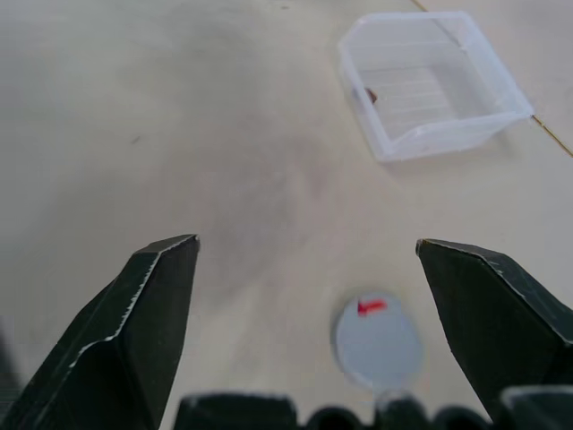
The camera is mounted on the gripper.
The depth of the spot at pixel (341, 260) is 21 cm.
For the spot at pixel (185, 284) versus the spot at pixel (446, 110), the deeper object is the spot at pixel (446, 110).
Depth comparison of the spot at pixel (132, 150) and the spot at pixel (520, 294): the farther is the spot at pixel (132, 150).
Relative to the camera, the spot at pixel (251, 313) sits at a depth of 18 cm.
The real-world distance between the spot at pixel (260, 30) and the spot at pixel (185, 284) is approximately 24 cm.
The spot at pixel (260, 30) has a depth from the camera of 28 cm.
